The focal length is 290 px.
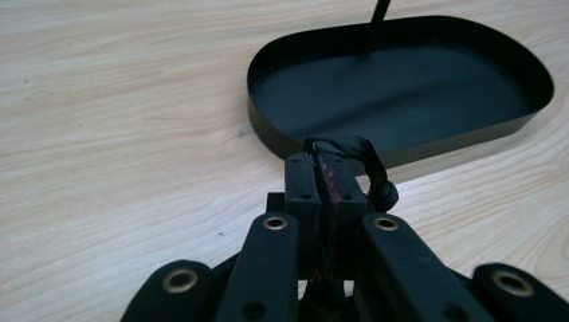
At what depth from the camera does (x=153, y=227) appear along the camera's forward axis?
0.192 meters

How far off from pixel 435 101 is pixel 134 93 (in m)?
0.282

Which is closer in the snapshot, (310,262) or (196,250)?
(310,262)

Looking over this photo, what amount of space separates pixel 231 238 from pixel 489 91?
0.295 meters

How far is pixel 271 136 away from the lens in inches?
8.71

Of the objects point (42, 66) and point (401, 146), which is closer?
point (401, 146)

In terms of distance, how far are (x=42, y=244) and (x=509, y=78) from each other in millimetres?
440

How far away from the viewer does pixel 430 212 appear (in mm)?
215

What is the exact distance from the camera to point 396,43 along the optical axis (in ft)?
1.091

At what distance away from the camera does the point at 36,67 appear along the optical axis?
0.268 m

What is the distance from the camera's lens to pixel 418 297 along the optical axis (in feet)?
0.165

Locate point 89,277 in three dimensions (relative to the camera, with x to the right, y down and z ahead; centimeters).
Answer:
(-11.6, 6.9, 17.1)

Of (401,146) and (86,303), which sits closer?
(86,303)

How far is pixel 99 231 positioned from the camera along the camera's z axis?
18.7 centimetres

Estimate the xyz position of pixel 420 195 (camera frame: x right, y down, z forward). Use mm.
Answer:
(104, 26, 223)

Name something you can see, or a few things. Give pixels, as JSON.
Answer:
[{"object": "thin black strap", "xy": [365, 157]}]

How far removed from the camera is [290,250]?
6.3 centimetres
